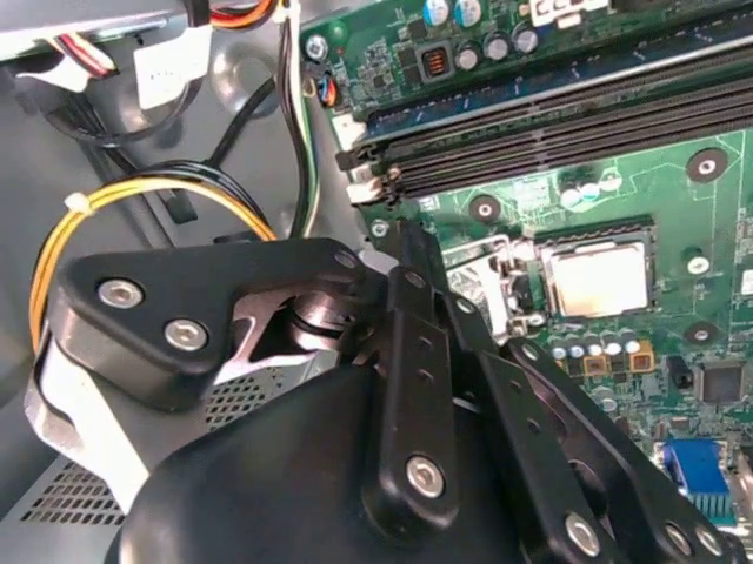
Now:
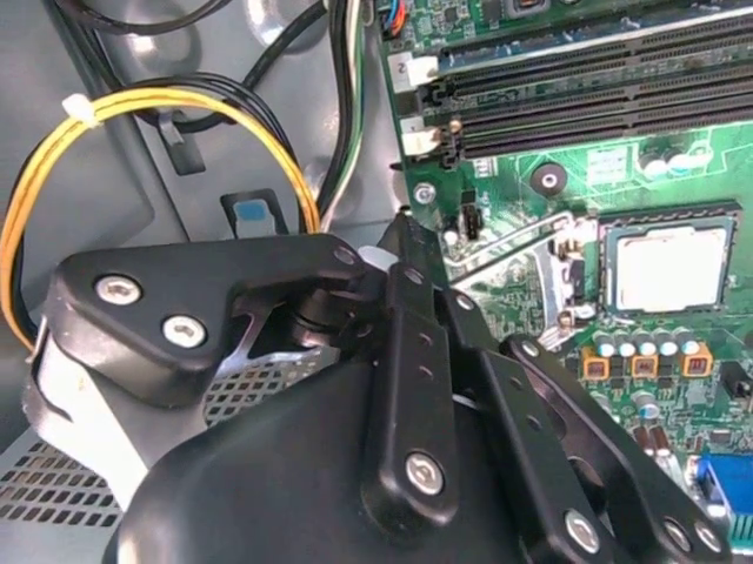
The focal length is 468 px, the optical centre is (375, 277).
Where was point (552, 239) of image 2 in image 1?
[492, 258]
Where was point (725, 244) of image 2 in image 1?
[645, 255]
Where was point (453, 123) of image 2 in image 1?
[392, 171]
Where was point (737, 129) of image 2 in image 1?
[638, 157]
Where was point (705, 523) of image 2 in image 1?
on the gripper
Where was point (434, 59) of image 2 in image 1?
[363, 125]
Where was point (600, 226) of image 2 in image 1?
[535, 245]
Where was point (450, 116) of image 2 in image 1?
[389, 165]
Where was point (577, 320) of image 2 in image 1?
[529, 327]
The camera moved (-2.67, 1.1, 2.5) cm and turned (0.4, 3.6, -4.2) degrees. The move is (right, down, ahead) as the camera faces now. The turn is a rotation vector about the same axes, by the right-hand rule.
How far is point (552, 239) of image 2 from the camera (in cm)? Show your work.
Match in image 1: (492, 258)
Lens distortion: small
With the camera's turn undone = (492, 258) rotated by (-0.4, -3.6, 4.2) degrees = (462, 269)
Parallax in x = 462 - 552 = -90 px
Pixels from centre = 462 - 375 = 87 px
Depth = (focal length * move right - pixels from centre * move ahead) / parallax = (468 * (-2.67) - 87 * 2.5) / (-90) = (-1249.56 - 217.5) / (-90) = -1467.06 / (-90) = 16.3 cm
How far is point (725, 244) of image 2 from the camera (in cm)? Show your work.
Match in image 1: (645, 255)
Lens distortion: small
With the camera's turn undone = (645, 255) rotated by (-0.4, -3.6, 4.2) degrees = (608, 277)
Parallax in x = 608 - 725 = -117 px
Pixels from centre = 608 - 375 = 233 px
Depth = (focal length * move right - pixels from centre * move ahead) / parallax = (468 * (-2.67) - 233 * 2.5) / (-117) = (-1249.56 - 582.5) / (-117) = -1832.06 / (-117) = 15.7 cm
